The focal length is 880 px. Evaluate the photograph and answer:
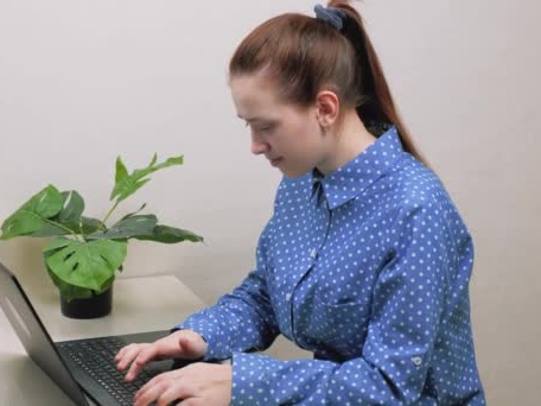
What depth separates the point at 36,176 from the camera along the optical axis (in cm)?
186

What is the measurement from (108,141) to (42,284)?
1.14 feet

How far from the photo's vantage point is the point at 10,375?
146 centimetres

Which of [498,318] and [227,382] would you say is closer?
[227,382]

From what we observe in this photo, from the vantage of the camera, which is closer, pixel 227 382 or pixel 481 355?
pixel 227 382

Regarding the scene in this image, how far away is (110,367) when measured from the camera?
144 cm

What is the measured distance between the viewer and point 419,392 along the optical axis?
1.22 metres

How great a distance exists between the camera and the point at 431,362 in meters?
1.29

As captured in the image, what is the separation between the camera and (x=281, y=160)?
1335 mm

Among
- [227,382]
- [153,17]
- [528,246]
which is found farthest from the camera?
[528,246]

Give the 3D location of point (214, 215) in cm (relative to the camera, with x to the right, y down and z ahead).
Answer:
(-13, 3, 206)

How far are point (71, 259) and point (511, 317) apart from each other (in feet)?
4.63

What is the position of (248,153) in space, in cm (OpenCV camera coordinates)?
(-5, -12, 206)

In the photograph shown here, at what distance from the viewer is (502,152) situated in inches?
94.0

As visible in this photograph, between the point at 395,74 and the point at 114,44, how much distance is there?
73 centimetres

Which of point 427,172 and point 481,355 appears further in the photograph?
point 481,355

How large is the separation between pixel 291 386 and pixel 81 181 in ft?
2.86

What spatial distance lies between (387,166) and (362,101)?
0.41 ft

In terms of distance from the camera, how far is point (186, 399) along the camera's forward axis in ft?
3.88

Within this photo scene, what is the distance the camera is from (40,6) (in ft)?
5.87

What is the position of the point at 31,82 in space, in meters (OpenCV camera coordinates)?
(-0.50, -0.25, 1.82)

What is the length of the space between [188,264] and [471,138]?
836 mm

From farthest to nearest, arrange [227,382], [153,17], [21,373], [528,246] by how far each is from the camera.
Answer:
[528,246], [153,17], [21,373], [227,382]
